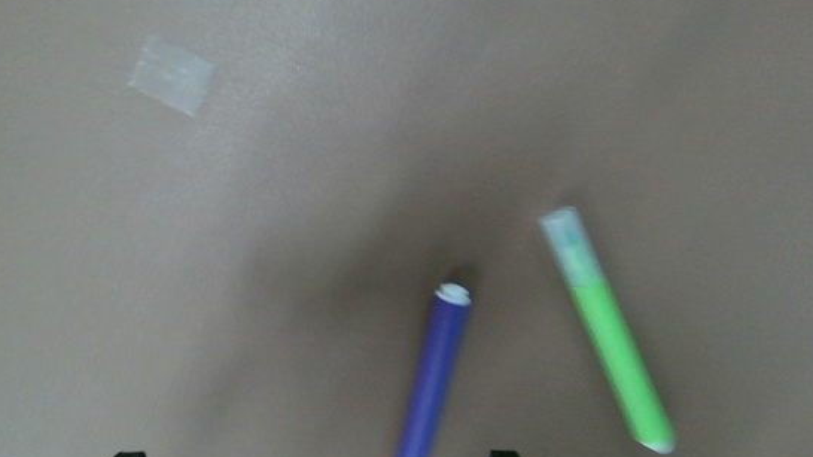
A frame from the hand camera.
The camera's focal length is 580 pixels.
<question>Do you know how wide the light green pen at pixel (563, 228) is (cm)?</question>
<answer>1.7 cm</answer>
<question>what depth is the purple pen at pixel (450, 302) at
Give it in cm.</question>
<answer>25.8 cm</answer>
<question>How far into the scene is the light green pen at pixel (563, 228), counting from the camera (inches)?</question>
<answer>10.2 in</answer>
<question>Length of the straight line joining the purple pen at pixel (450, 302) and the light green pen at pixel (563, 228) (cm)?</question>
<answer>6.1 cm</answer>
